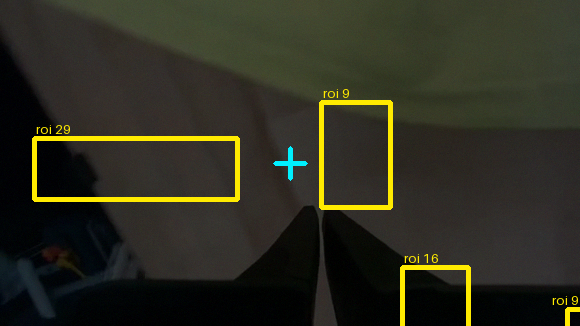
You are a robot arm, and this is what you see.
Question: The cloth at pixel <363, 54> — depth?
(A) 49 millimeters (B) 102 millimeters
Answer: B

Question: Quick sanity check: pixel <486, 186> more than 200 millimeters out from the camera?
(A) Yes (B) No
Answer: B

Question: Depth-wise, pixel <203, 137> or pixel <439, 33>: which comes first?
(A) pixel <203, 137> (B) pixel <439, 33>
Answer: B

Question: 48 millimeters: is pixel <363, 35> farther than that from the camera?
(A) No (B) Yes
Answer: B

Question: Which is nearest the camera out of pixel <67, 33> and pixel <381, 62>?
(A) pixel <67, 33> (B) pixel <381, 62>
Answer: B

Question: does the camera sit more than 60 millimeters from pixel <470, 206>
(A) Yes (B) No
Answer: A

